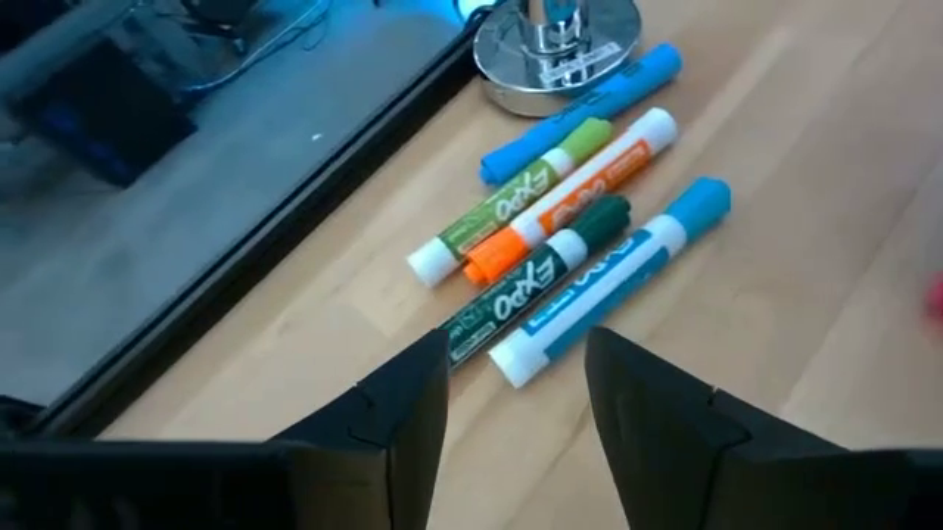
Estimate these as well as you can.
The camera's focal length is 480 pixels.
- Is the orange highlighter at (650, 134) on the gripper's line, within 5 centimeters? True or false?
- false
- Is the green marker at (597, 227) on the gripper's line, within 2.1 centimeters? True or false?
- false
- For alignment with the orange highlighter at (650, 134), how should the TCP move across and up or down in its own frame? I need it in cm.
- right by 7.1 centimeters and up by 3.9 centimeters
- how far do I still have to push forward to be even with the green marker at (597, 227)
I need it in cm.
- 10.3 centimeters
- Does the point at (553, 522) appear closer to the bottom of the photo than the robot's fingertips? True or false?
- true
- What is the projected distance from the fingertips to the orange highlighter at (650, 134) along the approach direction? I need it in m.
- 0.135 meters
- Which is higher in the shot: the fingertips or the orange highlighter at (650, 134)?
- the orange highlighter at (650, 134)
